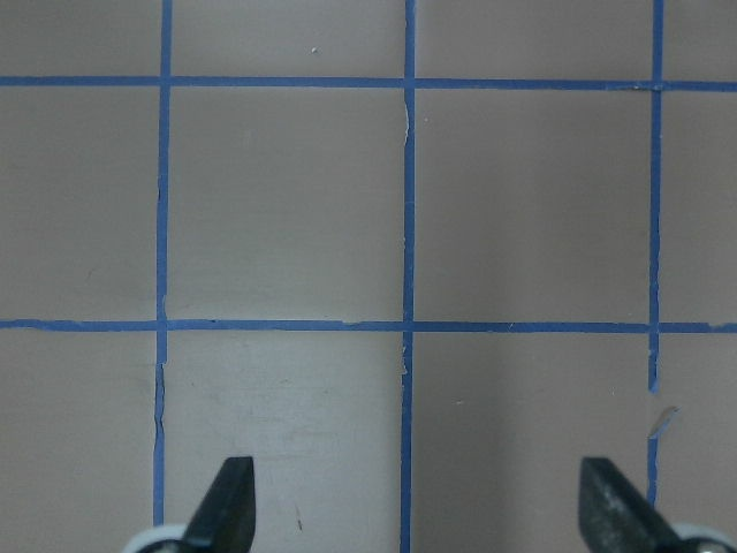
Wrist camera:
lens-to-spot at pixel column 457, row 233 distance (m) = 0.517
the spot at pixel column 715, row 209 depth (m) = 0.519
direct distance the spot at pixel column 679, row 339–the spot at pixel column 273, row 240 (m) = 0.406
